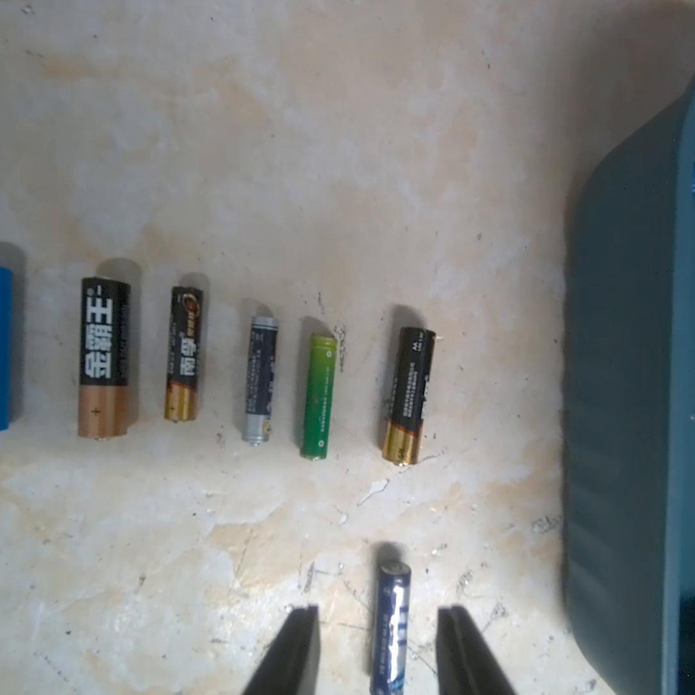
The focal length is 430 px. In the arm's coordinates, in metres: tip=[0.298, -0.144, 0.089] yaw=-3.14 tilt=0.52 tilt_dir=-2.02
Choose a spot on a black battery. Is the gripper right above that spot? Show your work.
Black battery: pixel (393, 570)
Going straight down, the gripper lands at: (343, 520)
Offset right in the image ≈ 0.018 m
Offset up in the image ≈ -0.018 m
Image right, in the arm's axes = (cos(yaw), sin(yaw)) = (cos(-3.14), sin(-3.14)) = (-1.000, -0.002)
Image up, in the arm's axes = (-sin(yaw), cos(yaw)) = (0.002, -1.000)
Move = offset right · image right + offset up · image up = 0.018 · (-1.000, -0.002) + (-0.018) · (0.002, -1.000) = (-0.018, 0.018) m
Target = tip + move = (0.298, -0.144) + (-0.018, 0.018) = (0.280, -0.126) m
Distance to move = √((-0.018)² + 0.018²) = 0.025 m
Lined up (within 0.02 m)? 0.025 ≥ 0.02, so no
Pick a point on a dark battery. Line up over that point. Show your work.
Dark battery: pixel (184, 296)
Going straight down, the gripper lands at: (343, 520)
Offset right in the image ≈ -0.055 m
Offset up in the image ≈ 0.078 m
Image right, in the arm's axes = (cos(yaw), sin(yaw)) = (cos(-3.14), sin(-3.14)) = (-1.000, -0.002)
Image up, in the arm's axes = (-sin(yaw), cos(yaw)) = (0.002, -1.000)
Move = offset right · image right + offset up · image up = -0.055 · (-1.000, -0.002) + 0.078 · (0.002, -1.000) = (0.055, -0.078) m
Target = tip + move = (0.298, -0.144) + (0.055, -0.078) = (0.353, -0.222) m
Distance to move = √(0.055² + (-0.078)²) = 0.095 m
Lined up before the move (within 0.02 m)? 0.095 ≥ 0.02, so no
